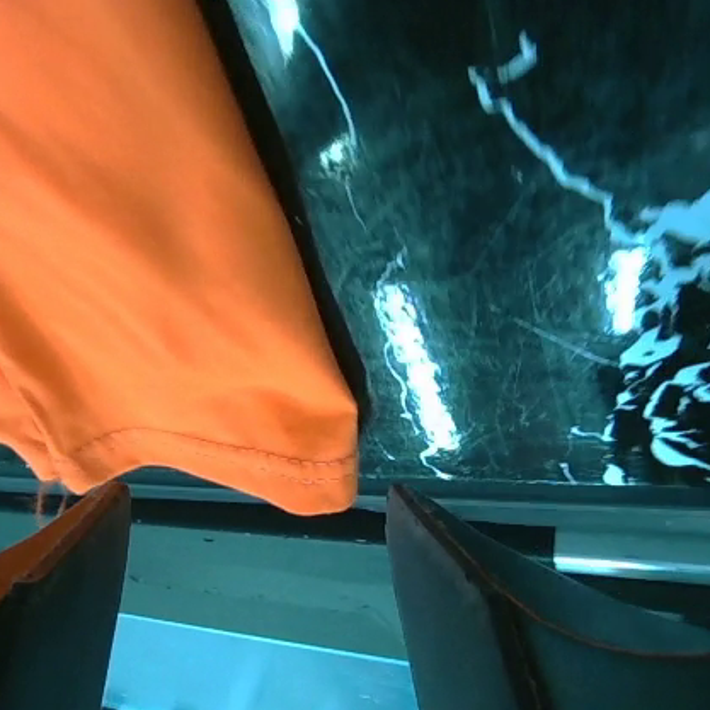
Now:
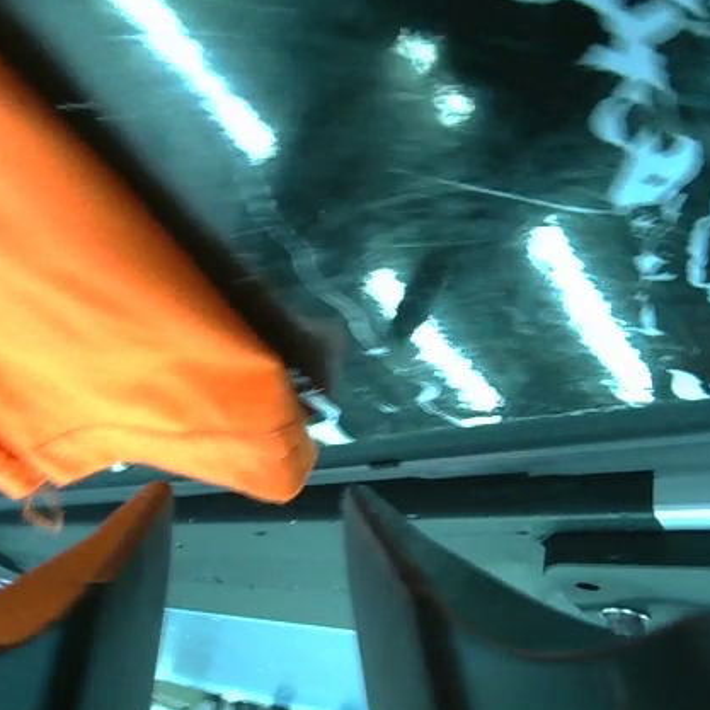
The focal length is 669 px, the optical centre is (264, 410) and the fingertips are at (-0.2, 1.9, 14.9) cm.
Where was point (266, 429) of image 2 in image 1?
[324, 457]
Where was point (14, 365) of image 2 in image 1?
[83, 364]
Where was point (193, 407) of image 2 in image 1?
[256, 427]
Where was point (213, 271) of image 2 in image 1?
[331, 332]
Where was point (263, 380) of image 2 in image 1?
[337, 418]
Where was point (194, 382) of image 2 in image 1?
[268, 408]
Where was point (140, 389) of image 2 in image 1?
[208, 403]
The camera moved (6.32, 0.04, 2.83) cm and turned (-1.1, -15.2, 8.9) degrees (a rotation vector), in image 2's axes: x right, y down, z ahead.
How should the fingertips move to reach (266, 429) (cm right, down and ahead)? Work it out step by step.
Match in image 1: (324, 457)
Lens distortion: small
Without the rotation = (324, 457) rotated by (1.1, 15.2, -8.9) degrees = (517, 422)
Disparity in x = 517 - 266 = 251 px
Pixels from centre = 517 - 264 = 253 px
Depth = (focal length * move right - pixels from centre * move ahead) / disparity = (669 * 6.32 - 253 * 2.83) / 251 = (4228.08 - 715.99) / 251 = 3512.09 / 251 = 14.0 cm
Right of the camera = (x - centre x) * depth / focal length = (266 - 264) * 14.0 / 669 = 0.0 cm
Down from the camera = (y - centre y) * depth / focal length = (429 - 410) * 14.0 / 669 = 0.4 cm
Offset = (right, down, depth) - fingertips = (0.0, 0.4, 14.0) - (-0.2, 1.9, 14.9) = (0.2, -1.5, -0.9) cm
Is that point where the fingertips would close? maybe
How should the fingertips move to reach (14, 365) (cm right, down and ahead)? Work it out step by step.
Match in image 1: (83, 364)
Lens distortion: small
Without the rotation = (83, 364) rotated by (1.1, 15.2, -8.9) degrees = (258, 367)
Disparity in x = 258 - 14 = 244 px
Pixels from centre = 258 - 264 = -6 px
Depth = (focal length * move right - pixels from centre * move ahead) / disparity = (669 * 6.32 - (-6) * 2.83) / 244 = (4228.08 - (-16.98)) / 244 = 4245.06 / 244 = 17.4 cm
Right of the camera = (x - centre x) * depth / focal length = (14 - 264) * 17.4 / 669 = -6.5 cm
Down from the camera = (y - centre y) * depth / focal length = (365 - 410) * 17.4 / 669 = -1.2 cm
Offset = (right, down, depth) - fingertips = (-6.5, -1.2, 17.4) - (-0.2, 1.9, 14.9) = (-6.3, -3.1, 2.5) cm
Is that point where the fingertips would close? no
